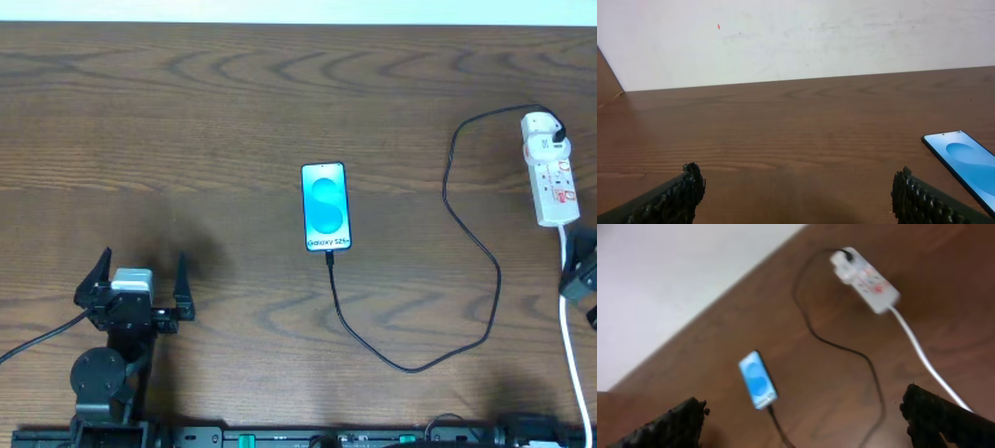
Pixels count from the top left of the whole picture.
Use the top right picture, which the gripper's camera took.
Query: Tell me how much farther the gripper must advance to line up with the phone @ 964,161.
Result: To be level with the phone @ 964,161, the gripper must still advance 6.5 in.
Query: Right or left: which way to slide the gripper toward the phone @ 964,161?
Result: In this image, the phone @ 964,161 sits on the gripper's right.
